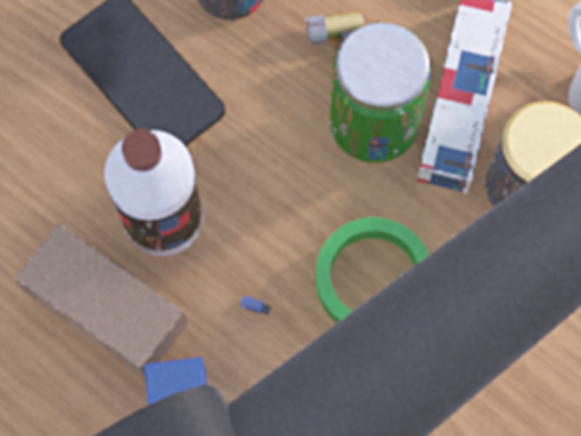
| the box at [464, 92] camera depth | 112.4 cm |
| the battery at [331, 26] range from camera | 115.6 cm |
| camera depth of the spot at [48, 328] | 109.6 cm |
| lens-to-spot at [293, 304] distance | 110.1 cm |
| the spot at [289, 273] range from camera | 110.9 cm |
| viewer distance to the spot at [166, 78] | 115.9 cm |
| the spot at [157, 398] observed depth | 102.9 cm |
